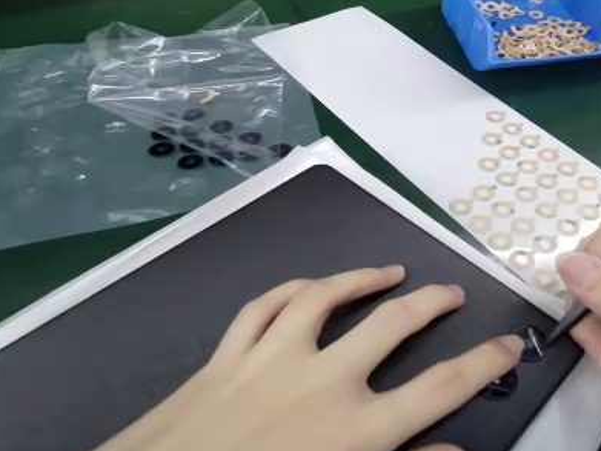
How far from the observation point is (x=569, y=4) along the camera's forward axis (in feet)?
1.028

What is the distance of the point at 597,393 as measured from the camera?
0.183 meters

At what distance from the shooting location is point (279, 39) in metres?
0.349

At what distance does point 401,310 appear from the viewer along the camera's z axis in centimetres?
16.4

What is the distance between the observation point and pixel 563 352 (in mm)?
180

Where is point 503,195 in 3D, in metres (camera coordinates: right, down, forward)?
(0.114, -0.019, 0.261)

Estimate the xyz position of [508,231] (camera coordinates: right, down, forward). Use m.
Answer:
(0.112, 0.008, 0.252)

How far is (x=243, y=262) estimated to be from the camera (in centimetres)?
22.4

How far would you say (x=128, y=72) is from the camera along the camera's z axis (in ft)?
1.141

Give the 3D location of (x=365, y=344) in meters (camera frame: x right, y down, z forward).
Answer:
(0.022, 0.047, 0.165)

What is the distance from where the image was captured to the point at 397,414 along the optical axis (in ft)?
0.522

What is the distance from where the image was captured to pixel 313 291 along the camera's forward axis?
0.178 meters
